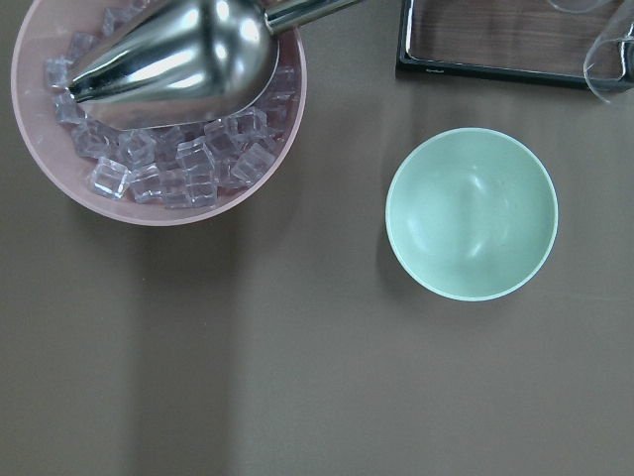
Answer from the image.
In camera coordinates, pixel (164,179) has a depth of 14.0 inches.
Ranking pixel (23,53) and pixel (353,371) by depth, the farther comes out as pixel (353,371).
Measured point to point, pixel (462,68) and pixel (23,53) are 13.5 inches apart.
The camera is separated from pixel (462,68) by 16.0 inches.
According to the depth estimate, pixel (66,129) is 13.6 inches from the camera.
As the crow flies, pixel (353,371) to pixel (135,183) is 9.5 inches.
